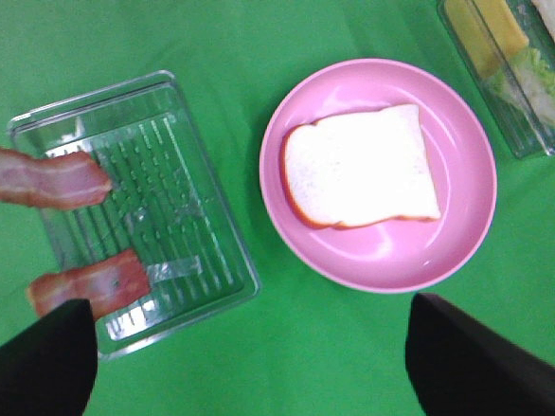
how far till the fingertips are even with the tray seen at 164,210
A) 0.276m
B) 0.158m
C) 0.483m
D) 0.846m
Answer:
A) 0.276m
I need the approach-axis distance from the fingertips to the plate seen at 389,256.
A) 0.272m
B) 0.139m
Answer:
A) 0.272m
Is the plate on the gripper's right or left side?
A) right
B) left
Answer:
A) right
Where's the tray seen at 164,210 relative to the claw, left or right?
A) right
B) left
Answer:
B) left
